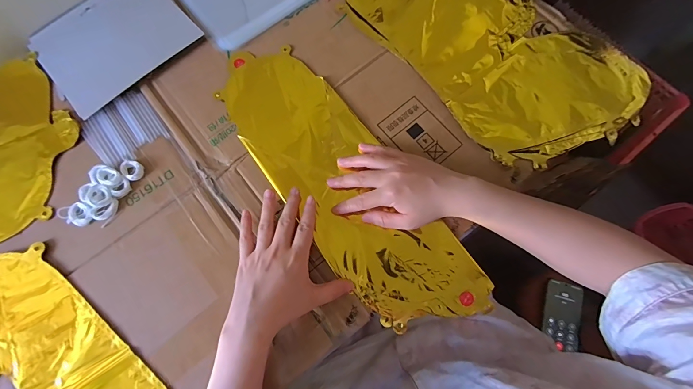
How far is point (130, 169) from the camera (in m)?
0.392
